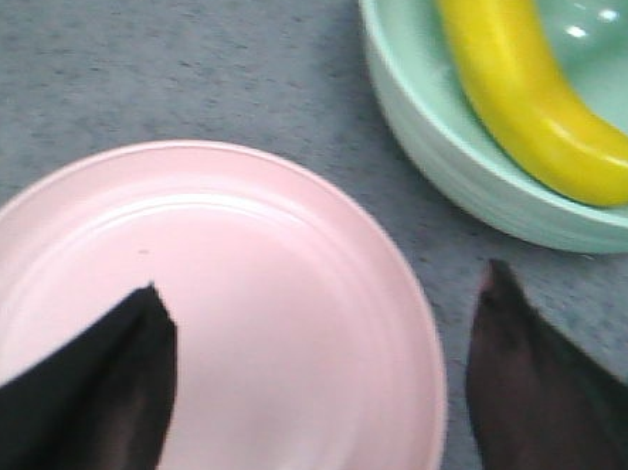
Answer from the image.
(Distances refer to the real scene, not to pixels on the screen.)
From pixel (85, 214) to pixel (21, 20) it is 12.5 centimetres.
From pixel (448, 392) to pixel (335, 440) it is 5.4 centimetres.
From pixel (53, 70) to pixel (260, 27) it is 10.7 centimetres.
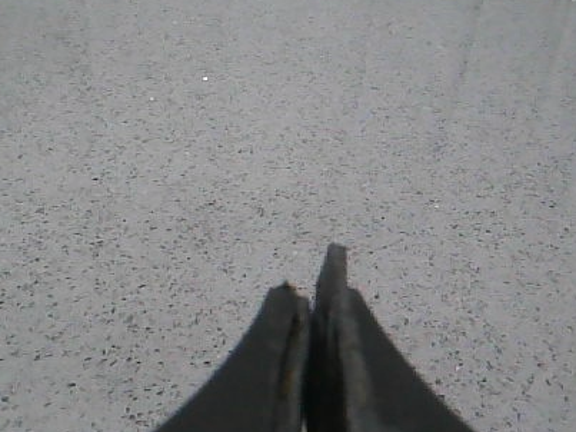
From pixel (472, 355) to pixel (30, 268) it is 21.1 centimetres.
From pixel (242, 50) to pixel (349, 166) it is 17.3 centimetres.
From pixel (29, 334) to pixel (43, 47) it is 28.8 centimetres.
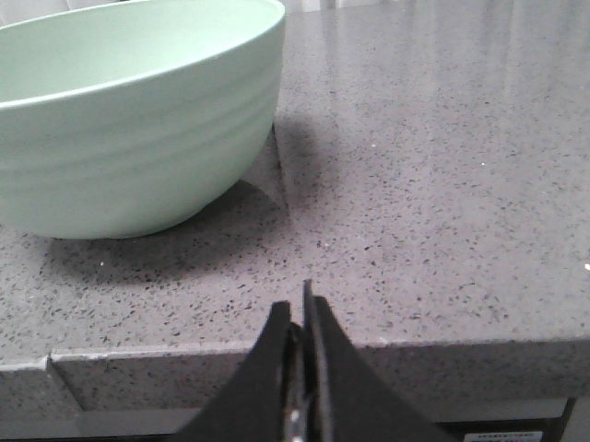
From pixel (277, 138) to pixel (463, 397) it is 21.5 centimetres.
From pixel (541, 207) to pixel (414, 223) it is 6.3 centimetres.
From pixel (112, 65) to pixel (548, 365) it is 30.9 centimetres.
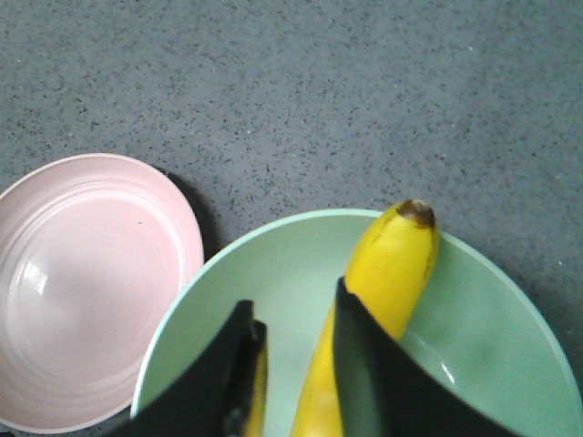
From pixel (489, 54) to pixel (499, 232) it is 14.7 centimetres.
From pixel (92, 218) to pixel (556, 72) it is 37.4 centimetres.
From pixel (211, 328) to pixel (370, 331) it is 17.8 centimetres.
